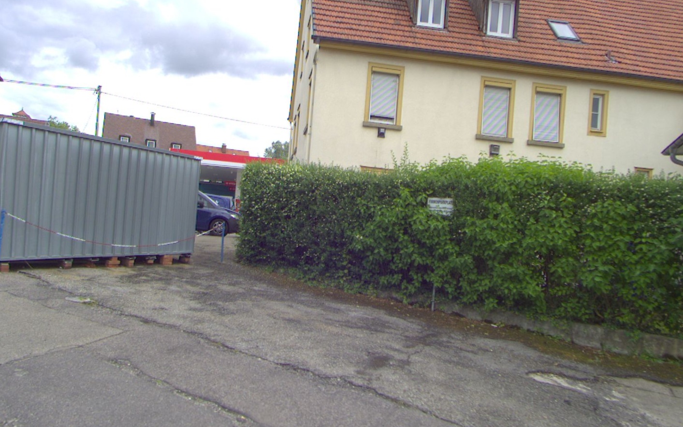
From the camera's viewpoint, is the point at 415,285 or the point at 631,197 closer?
the point at 631,197

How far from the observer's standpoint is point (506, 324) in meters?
7.93

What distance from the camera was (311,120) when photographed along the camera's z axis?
14.5 m

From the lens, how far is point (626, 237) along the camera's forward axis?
7.04 m

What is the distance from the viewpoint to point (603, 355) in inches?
271

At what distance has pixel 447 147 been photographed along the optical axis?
15.1 meters

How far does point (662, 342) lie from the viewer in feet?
22.5

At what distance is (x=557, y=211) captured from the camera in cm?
783

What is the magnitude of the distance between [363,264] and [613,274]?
422 centimetres

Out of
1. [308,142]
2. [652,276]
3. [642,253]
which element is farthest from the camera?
[308,142]

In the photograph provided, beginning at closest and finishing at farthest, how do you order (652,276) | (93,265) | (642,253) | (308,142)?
(652,276), (642,253), (93,265), (308,142)

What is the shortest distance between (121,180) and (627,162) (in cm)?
1528

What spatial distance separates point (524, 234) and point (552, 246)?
48 centimetres

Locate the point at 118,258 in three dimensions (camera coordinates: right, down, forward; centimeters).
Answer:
(-419, 81, 864)

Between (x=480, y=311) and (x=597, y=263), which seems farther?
(x=480, y=311)

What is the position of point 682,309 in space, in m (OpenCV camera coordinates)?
(4.86, 1.32, 7.23)

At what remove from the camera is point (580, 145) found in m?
15.9

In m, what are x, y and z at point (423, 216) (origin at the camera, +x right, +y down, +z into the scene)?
(1.41, 0.05, 8.41)

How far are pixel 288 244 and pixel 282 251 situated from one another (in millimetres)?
489

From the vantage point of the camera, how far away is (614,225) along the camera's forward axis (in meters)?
7.16

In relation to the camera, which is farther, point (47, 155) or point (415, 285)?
point (415, 285)

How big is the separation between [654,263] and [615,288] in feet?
1.91

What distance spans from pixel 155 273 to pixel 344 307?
11.4ft
